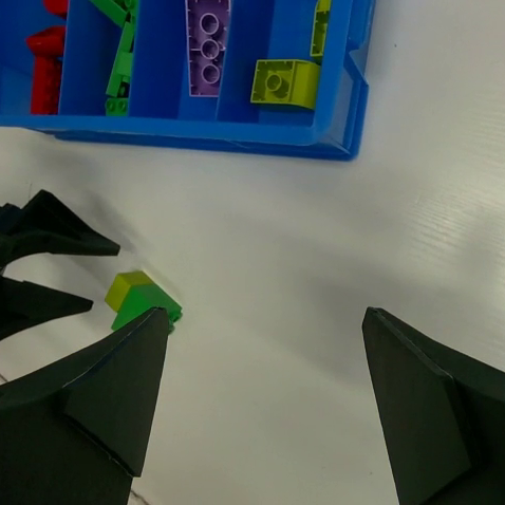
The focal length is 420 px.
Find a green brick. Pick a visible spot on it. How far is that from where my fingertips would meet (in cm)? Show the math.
Where the fingertips would meet: pixel (265, 317), depth ~ 14.9 cm
Green brick: pixel (144, 298), depth ~ 36.1 cm
Ahead = object depth - fingertip depth = 36.1 - 14.9 = 21.2 cm
Right of the fingertips ~ -10.9 cm
Down from the fingertips ~ 1.5 cm
Distance = sqrt(ahead**2 + right**2 + down**2) = sqrt(21.2**2 + (-10.9)**2 + 1.5**2) = 23.9 cm
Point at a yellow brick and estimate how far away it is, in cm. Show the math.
Location: (134, 278)
Edge pixels: (107, 302), (142, 272)
Apparent size = sqrt((142 - 107)**2 + (302 - 272)**2) = 46 px
Real size ~ 4.1 cm
Distance from the camera = focal length * real size / apparent size = 420 * 4.1 / 46 = 37.4 cm
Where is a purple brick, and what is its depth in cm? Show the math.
Location: (207, 13)
Edge pixels: (188, 47), (225, 47)
Apparent size = 225 - 188 = 37 px
Real size ~ 2.7 cm
Distance from the camera = focal length * real size / apparent size = 420 * 2.7 / 37 = 30.6 cm
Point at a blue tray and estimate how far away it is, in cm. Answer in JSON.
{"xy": [270, 29], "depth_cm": 31.9}
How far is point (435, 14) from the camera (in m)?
0.276
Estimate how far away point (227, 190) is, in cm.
35.2
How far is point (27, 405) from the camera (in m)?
0.066
